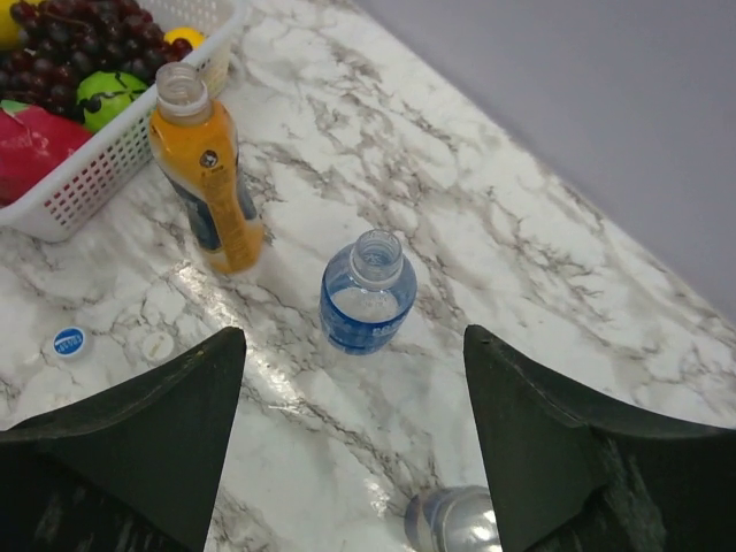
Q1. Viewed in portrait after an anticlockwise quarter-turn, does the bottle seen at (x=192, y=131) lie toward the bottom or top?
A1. bottom

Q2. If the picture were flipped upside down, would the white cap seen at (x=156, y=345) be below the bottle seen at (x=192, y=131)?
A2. no

